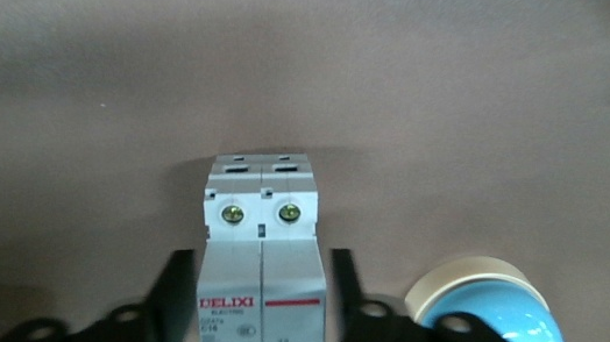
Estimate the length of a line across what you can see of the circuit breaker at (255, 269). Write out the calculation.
Physical size: about 3.5 cm
Edges: (201, 269), (323, 269)
Size in the image = 323 - 201 = 122 px
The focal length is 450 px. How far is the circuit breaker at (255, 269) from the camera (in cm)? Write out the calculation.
Depth = focal length * physical size / size in the image = 450 * 3.5 / 122 = 12.9 cm
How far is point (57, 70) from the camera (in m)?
0.167
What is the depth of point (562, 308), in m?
0.205
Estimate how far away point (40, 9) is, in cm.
16.1
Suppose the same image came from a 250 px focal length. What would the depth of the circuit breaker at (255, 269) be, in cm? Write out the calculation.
Depth = focal length * physical size / size in the image = 250 * 3.5 / 122 = 7.2 cm
